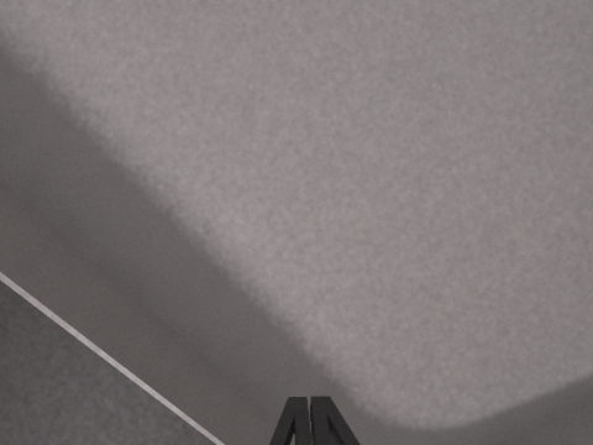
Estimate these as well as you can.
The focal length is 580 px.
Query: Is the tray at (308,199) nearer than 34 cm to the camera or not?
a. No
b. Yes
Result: b. Yes
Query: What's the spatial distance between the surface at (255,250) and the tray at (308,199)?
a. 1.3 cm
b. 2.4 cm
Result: b. 2.4 cm
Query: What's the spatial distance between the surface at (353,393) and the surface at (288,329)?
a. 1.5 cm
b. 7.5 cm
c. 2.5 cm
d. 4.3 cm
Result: d. 4.3 cm
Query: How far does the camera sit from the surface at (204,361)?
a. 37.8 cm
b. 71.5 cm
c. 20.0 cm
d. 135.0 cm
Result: c. 20.0 cm
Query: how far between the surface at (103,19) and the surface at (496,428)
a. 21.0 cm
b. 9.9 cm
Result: a. 21.0 cm
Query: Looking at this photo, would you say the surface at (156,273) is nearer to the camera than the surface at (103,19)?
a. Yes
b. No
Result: b. No
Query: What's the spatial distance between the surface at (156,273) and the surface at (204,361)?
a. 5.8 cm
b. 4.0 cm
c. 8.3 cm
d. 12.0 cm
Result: b. 4.0 cm
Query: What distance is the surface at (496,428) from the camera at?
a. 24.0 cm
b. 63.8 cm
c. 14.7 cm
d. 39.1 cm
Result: a. 24.0 cm
